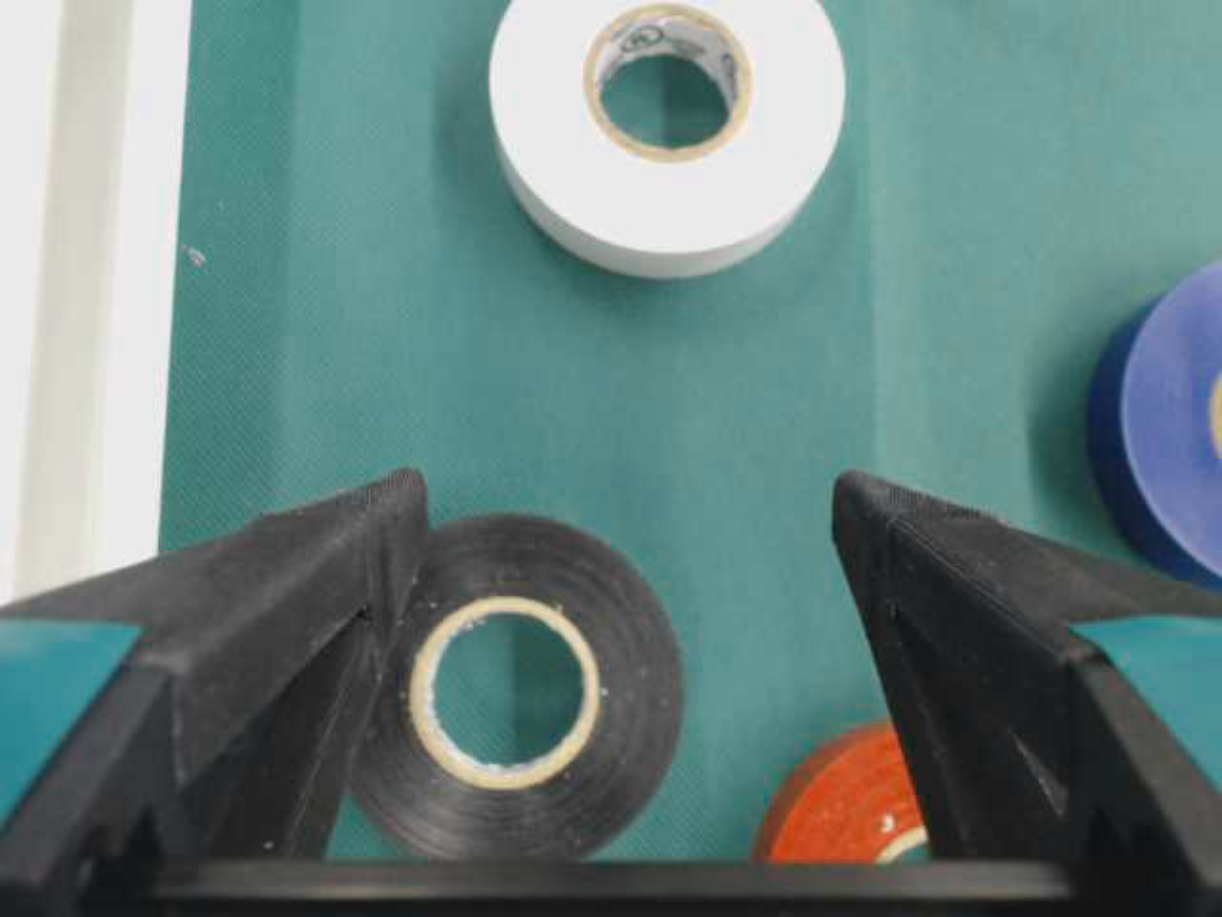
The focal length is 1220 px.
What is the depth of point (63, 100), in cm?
26.6
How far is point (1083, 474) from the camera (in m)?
0.269
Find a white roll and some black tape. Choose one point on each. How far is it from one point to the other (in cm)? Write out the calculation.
White roll: at (634, 209), depth ≈ 25.4 cm
Black tape: at (443, 816), depth ≈ 23.3 cm
Difference across the image ≈ 12.6 cm
Depth difference = 25.4 − 23.3 = 2.1 cm
Distance = √(difference across the image² + depth difference²) = √(12.6² + 2.1²) = 12.8 cm
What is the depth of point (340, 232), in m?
0.269
